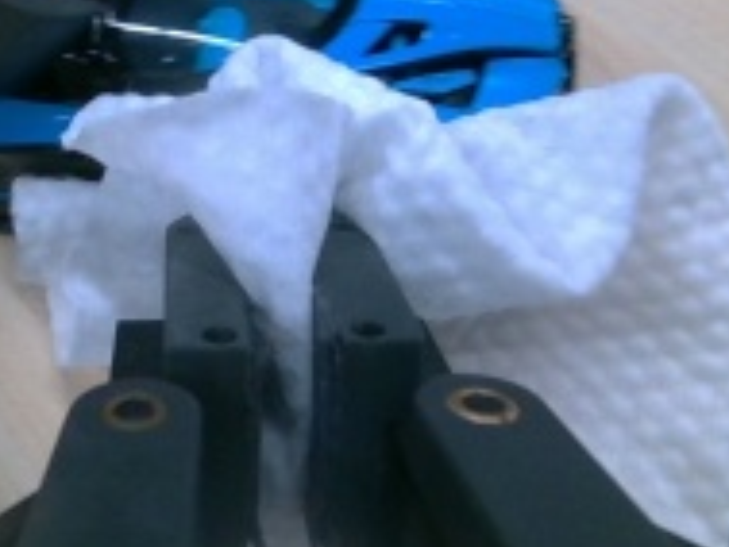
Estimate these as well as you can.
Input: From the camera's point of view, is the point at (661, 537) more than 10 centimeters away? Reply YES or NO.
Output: NO.
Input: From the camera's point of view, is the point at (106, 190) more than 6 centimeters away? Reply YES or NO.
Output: YES.
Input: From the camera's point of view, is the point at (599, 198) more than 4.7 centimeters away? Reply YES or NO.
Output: YES.
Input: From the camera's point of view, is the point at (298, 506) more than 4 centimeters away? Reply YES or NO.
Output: YES.
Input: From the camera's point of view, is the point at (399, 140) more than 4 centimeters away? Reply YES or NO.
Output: YES.
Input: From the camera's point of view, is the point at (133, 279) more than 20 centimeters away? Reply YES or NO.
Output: NO.
